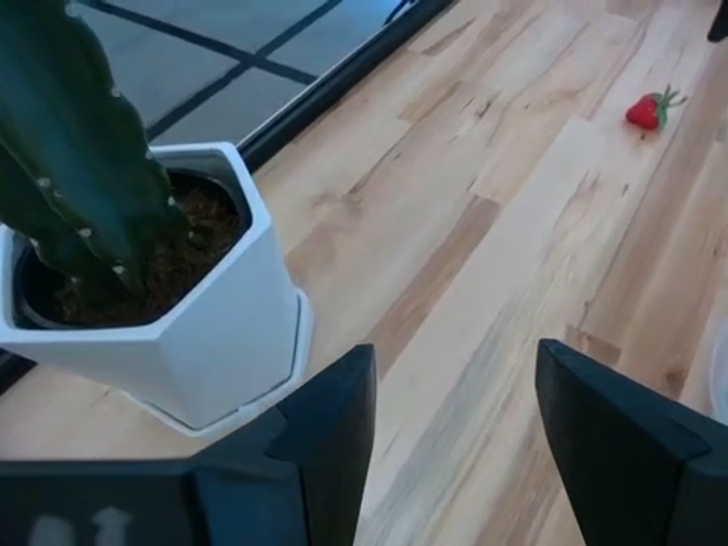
**Estimate the sideways and vertical offset of the white hexagonal pot at column 207, row 364 from the gripper's line of sight.**
Getting the TCP in line with the white hexagonal pot at column 207, row 364 takes 11.3 cm to the left and 7.2 cm down.

**Side offset from my fingertips to the ribbed cactus at column 28, row 119?**
The side offset from the fingertips to the ribbed cactus at column 28, row 119 works out to 13.9 cm to the left.

**The white hexagonal pot at column 207, row 364 — how far ahead of the fingertips along the approach axis?**
For the fingertips to be even with the white hexagonal pot at column 207, row 364, the arm must advance 12.3 cm.

**Moving forward 5 cm along where it's aimed, does the hand stay short of the ribbed cactus at column 28, row 119? (Y/N)**
Y

**In the picture from the camera on the wrist, what's the up/down difference between the ribbed cactus at column 28, row 119 and the gripper's direction line?**
The tool-frame vertical offset from the gripper line to the ribbed cactus at column 28, row 119 comes out to 5.0 cm up.

